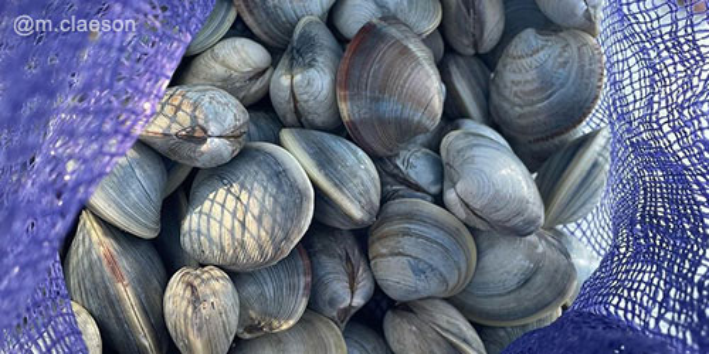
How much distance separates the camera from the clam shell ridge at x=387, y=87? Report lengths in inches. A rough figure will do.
Around 26 inches.
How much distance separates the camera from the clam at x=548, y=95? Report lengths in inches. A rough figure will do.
Around 28 inches.
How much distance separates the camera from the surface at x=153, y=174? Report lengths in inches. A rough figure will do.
Around 25 inches.
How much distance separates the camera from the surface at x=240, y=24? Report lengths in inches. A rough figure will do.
Around 28 inches.
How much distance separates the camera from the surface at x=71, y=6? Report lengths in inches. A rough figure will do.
Around 23 inches.
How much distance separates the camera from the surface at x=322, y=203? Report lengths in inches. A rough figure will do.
Around 26 inches.
